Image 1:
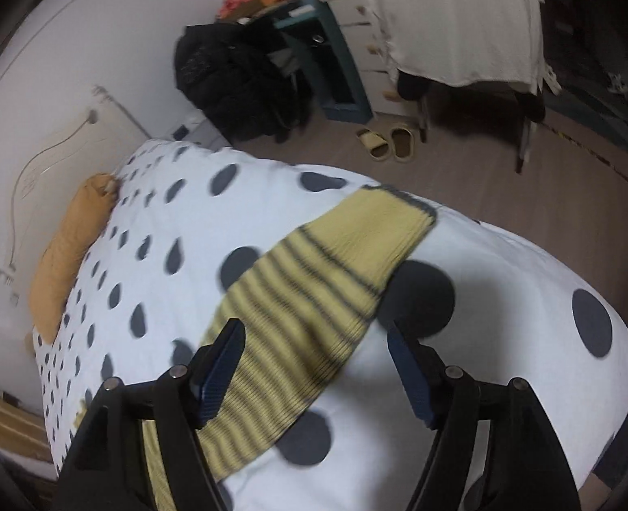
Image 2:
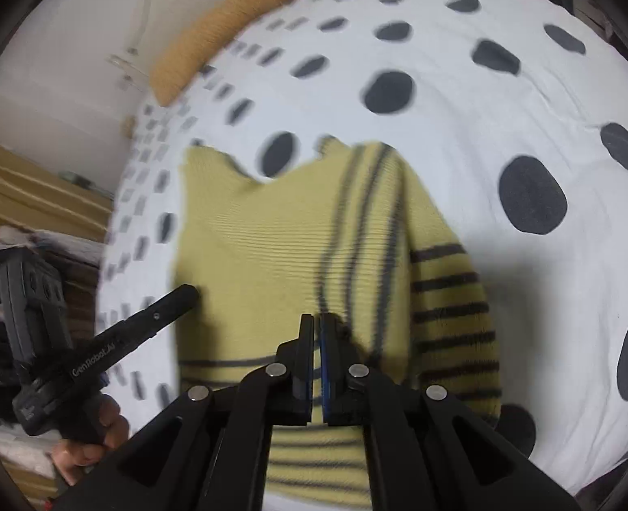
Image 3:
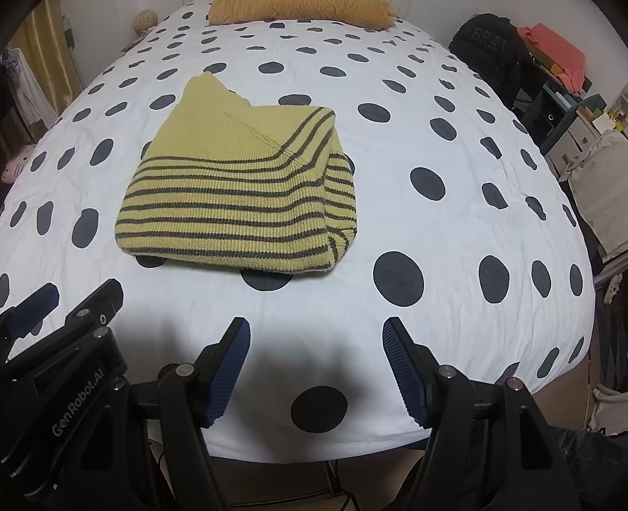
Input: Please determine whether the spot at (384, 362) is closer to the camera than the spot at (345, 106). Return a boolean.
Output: true
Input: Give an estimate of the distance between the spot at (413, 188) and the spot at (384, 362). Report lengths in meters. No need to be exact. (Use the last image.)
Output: 0.24 meters
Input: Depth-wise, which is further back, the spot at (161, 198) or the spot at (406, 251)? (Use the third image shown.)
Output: the spot at (406, 251)
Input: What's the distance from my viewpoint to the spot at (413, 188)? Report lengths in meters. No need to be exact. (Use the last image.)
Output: 0.33 meters
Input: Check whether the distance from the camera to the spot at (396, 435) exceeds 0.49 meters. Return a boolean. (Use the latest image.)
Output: false
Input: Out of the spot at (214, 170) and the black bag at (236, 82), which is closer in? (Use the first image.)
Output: the spot at (214, 170)
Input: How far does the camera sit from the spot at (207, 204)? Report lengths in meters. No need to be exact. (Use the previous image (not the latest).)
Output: 0.26 meters
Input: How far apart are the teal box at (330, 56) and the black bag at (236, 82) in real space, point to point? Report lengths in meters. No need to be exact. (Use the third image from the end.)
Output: 0.47 meters
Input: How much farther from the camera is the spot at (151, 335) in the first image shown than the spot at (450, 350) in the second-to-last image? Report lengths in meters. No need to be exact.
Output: 0.18 meters
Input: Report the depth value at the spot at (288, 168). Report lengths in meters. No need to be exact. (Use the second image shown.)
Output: 0.26 meters
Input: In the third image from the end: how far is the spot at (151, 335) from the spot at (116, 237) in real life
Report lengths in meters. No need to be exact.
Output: 0.49 meters
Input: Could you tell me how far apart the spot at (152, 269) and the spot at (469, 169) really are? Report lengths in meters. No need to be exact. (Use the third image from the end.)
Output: 1.12 meters
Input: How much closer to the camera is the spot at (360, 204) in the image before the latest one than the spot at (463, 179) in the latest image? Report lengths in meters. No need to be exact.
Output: 0.19 meters
